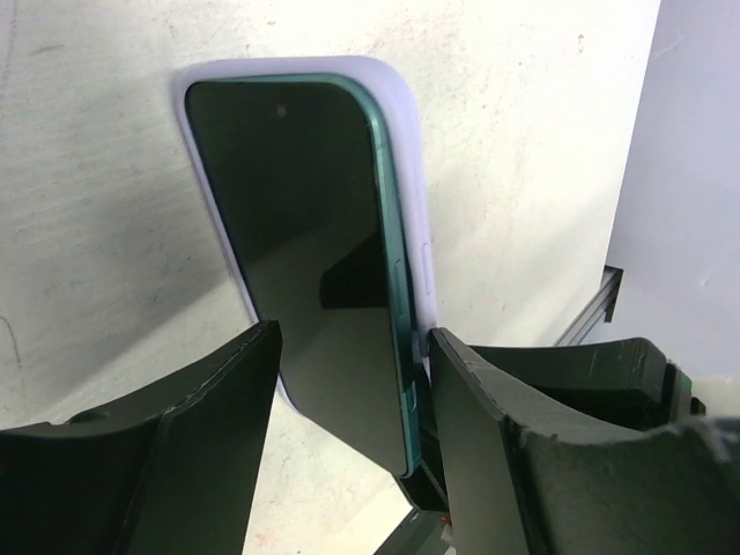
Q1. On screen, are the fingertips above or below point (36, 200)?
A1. Below

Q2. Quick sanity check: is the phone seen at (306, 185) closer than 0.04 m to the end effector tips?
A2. No

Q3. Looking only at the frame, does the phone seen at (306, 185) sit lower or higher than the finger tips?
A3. Higher

